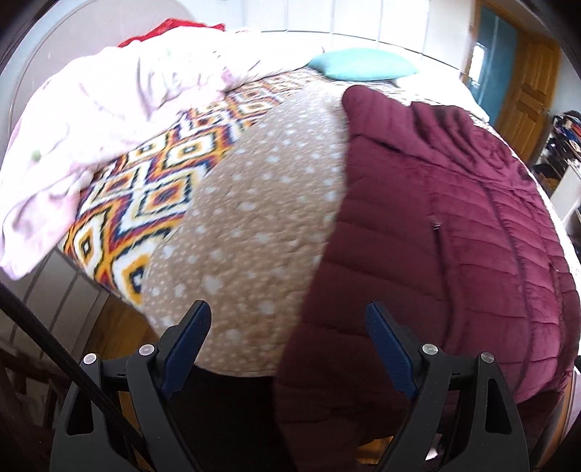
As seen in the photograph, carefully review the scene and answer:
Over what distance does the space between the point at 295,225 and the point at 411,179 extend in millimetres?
165

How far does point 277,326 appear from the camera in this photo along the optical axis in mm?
168

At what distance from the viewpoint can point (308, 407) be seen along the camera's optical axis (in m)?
0.137

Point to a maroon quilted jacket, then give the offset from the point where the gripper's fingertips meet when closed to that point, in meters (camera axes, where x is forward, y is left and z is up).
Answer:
(446, 232), offset (0.067, -0.172, 0.045)

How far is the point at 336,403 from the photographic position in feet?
0.440

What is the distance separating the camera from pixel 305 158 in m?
0.300

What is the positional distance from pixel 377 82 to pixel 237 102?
0.703 meters

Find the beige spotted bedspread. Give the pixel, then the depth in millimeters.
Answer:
(254, 218), 227 millimeters

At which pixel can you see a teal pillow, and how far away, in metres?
[363, 65], 0.638 metres

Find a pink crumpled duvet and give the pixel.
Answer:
[101,109]

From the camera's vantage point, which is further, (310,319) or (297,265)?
(297,265)

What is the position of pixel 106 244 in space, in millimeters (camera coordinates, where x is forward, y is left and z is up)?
(208, 223, -3)

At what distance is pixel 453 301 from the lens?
147 millimetres

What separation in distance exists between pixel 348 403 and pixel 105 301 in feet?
2.953

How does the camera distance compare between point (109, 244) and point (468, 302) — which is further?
point (109, 244)

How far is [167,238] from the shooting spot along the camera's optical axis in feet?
0.672

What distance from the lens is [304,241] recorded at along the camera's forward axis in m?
0.207

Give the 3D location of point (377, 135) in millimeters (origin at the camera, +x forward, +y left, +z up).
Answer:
(278, -129, 154)

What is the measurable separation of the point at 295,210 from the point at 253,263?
7.8cm

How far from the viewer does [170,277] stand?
0.183 m

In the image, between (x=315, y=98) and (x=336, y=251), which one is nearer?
(x=336, y=251)
